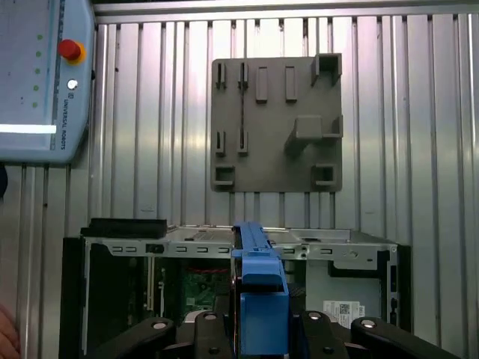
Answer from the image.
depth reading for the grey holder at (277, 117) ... 475 millimetres
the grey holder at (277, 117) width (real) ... 202 millimetres
